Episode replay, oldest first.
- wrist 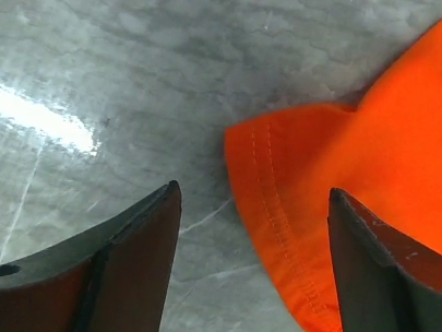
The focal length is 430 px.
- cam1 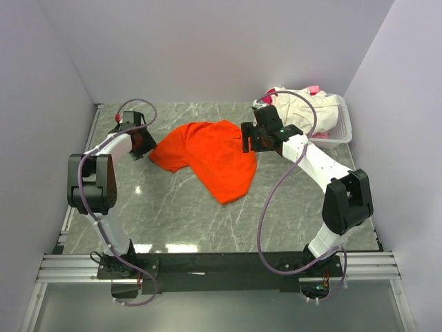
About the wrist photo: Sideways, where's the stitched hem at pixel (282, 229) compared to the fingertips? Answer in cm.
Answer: right 1.1
